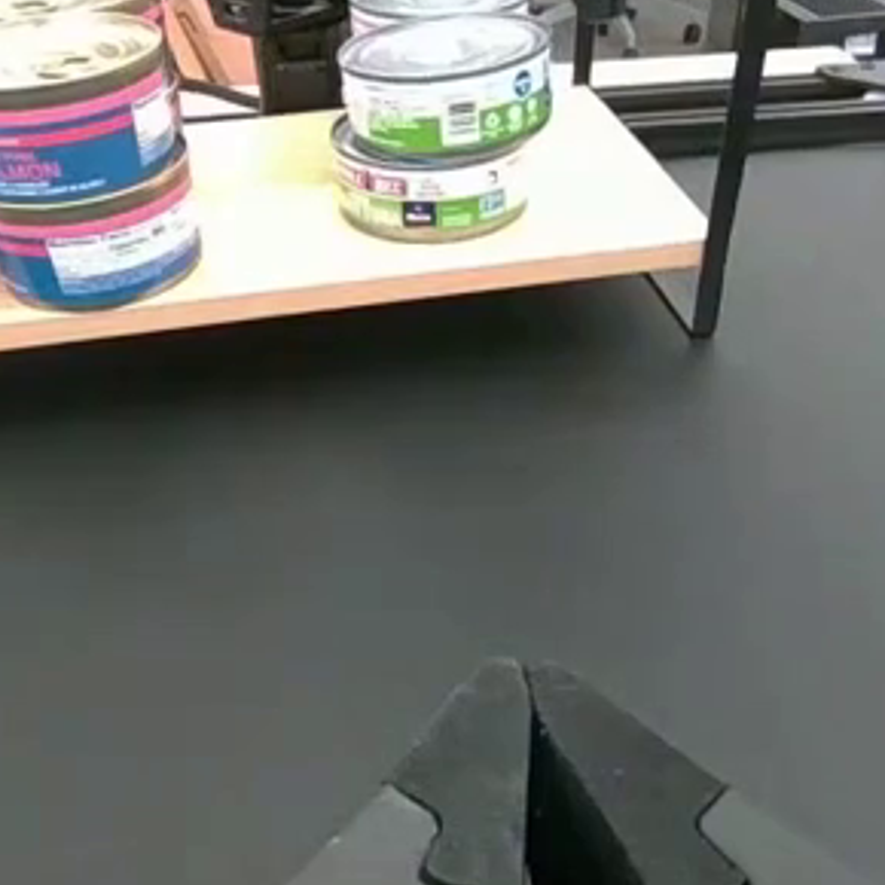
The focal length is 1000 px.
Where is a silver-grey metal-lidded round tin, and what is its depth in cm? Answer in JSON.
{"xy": [447, 80], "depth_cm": 36.7}
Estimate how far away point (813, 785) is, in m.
0.265
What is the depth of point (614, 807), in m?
0.071
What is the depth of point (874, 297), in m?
0.452
